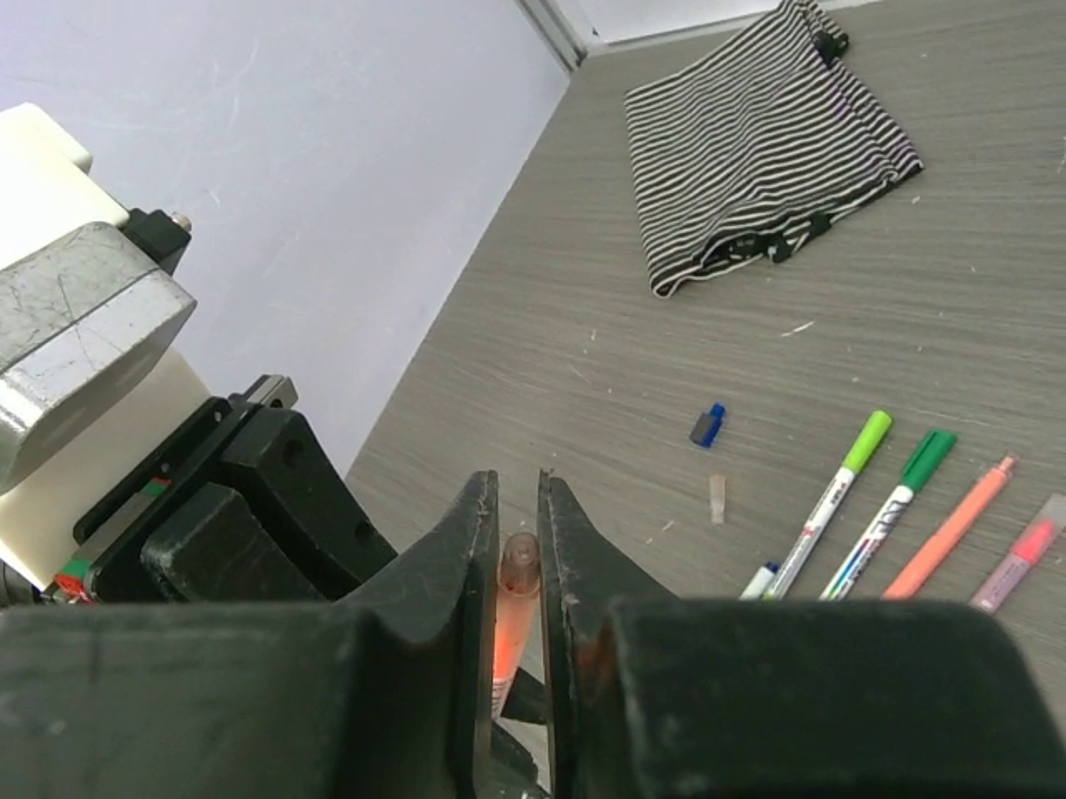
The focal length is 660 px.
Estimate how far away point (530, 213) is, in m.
0.749
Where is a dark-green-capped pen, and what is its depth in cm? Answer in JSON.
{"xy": [900, 500], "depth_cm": 38.1}
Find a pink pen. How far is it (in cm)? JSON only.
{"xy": [1020, 550], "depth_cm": 33.6}
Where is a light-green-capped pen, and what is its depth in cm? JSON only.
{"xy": [841, 483], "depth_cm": 40.3}
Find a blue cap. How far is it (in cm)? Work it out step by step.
Pixel: (710, 425)
Opposite edges: (698, 445), (719, 404)
Span in pixels = sqrt((719 - 698)^2 + (445 - 404)^2) = 46 px
True span ≈ 3.5 cm
Distance from the camera = focal length * true span / span in pixels = 660 * 3.5 / 46 = 50.2 cm
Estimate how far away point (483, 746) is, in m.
0.090
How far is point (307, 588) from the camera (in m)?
0.164
